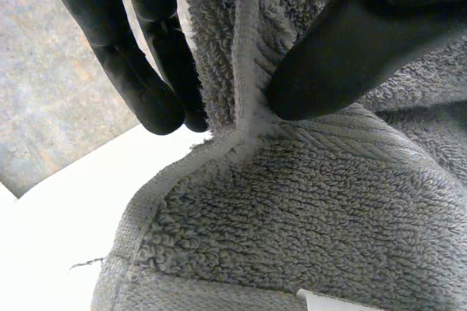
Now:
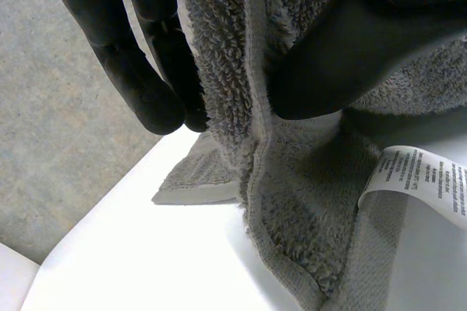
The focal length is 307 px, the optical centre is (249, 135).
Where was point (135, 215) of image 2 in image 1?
[118, 181]
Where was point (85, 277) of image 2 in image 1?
[58, 225]
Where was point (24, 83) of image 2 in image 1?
[43, 24]
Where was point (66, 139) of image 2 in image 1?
[71, 89]
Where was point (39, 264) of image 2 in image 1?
[17, 198]
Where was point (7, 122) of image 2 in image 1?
[18, 57]
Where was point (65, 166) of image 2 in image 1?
[63, 113]
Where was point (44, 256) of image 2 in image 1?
[23, 191]
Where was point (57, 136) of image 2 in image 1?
[63, 83]
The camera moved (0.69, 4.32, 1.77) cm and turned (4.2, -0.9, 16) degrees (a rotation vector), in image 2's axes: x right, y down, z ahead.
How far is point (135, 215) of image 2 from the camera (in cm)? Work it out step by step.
Same point in image 1: (118, 181)
Lens distortion: small
Without the rotation = (118, 181) rotated by (-4.2, 0.9, -16) degrees = (142, 238)
Disparity in y = 238 − 215 = 23 px
Pixels from centre = 238 − 135 = 103 px
Depth = (focal length × move down − pixels from centre × move ahead) / disparity = (307 × 4.32 − 103 × 1.77) / 23 = (1326.24 − 182.31) / 23 = 1143.93 / 23 = 49.7 cm
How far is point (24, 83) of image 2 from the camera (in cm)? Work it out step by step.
Same point in image 1: (43, 24)
Lens distortion: small
Without the rotation = (43, 24) rotated by (-4.2, 0.9, -16) degrees = (34, 108)
Disparity in y = 108 − 83 = 25 px
Pixels from centre = 108 − 135 = -27 px
Depth = (focal length × move down − pixels from centre × move ahead) / disparity = (307 × 4.32 − (-27) × 1.77) / 25 = (1326.24 − (-47.79)) / 25 = 1374.03 / 25 = 55.0 cm
